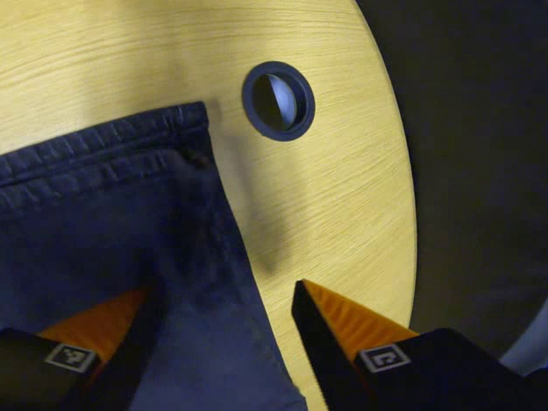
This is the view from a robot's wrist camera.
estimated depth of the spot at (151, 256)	5.1 in.
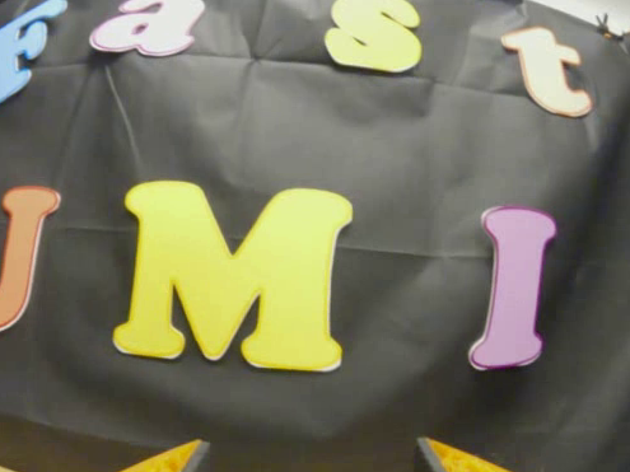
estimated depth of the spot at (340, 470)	22.4 in.
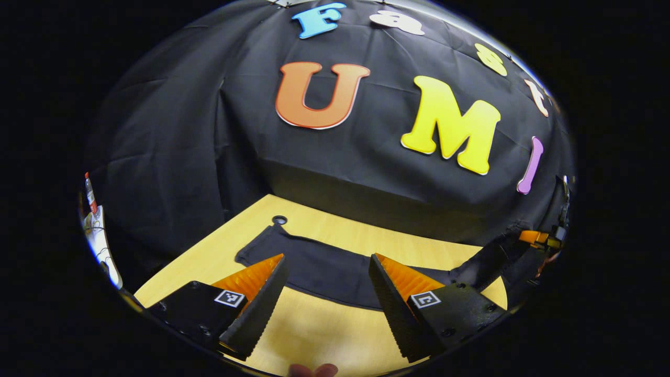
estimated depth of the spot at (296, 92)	18.0 in.
